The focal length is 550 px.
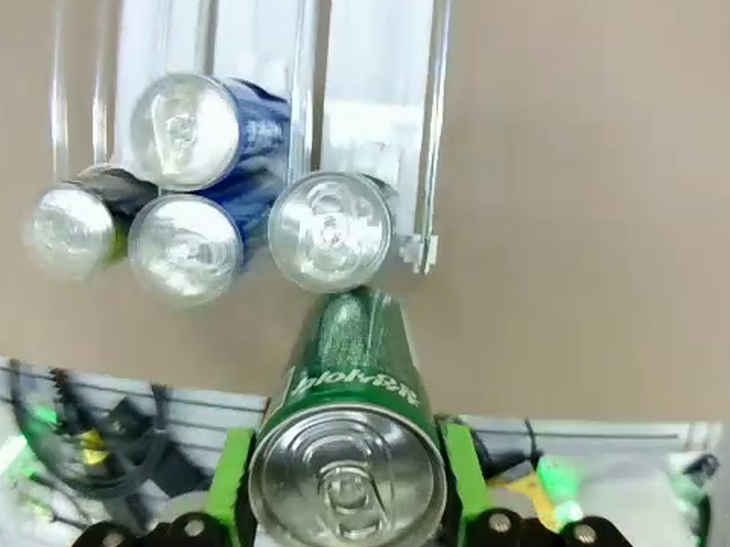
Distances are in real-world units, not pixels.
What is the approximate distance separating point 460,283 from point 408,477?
0.900 feet

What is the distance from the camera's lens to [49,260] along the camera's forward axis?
10.52 inches

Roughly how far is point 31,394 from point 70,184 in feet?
1.57

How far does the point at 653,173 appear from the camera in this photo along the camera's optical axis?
0.35 m

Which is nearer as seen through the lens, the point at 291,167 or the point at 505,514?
the point at 505,514

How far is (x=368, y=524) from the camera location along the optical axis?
120 mm

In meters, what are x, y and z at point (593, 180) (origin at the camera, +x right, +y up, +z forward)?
(0.158, 0.065, 0.358)

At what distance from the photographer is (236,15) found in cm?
33.5

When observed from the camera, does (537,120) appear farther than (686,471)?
No

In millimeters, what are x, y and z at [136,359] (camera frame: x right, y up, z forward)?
(-186, -69, 421)

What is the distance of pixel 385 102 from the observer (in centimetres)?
34.5

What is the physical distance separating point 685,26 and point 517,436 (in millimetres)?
442

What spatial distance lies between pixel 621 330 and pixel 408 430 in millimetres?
323

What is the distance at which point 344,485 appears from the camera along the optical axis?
11.9 cm

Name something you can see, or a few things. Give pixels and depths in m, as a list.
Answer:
- green can [347,436]: 0.120 m

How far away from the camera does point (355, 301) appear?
223mm

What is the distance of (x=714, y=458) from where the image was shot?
1.814ft

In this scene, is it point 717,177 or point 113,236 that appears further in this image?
point 717,177
